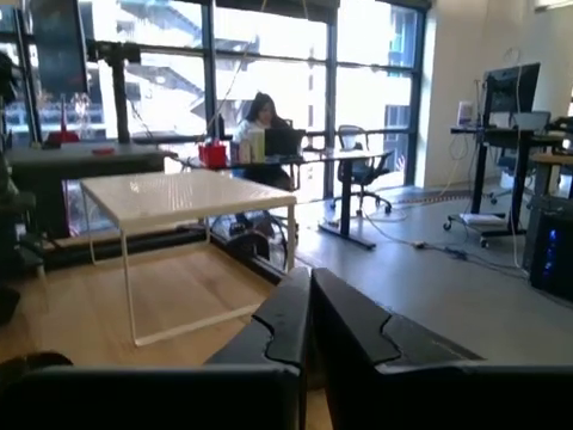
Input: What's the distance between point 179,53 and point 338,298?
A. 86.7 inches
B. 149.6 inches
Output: B
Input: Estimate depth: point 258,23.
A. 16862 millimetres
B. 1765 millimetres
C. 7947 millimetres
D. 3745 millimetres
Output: D
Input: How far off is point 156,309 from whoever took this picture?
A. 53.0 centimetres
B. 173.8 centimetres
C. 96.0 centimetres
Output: A
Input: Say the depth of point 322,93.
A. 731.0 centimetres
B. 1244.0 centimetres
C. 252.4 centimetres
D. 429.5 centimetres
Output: D
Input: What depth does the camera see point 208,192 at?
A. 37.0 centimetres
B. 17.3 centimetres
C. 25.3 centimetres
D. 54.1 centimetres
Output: D
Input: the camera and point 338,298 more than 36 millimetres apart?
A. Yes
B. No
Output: A
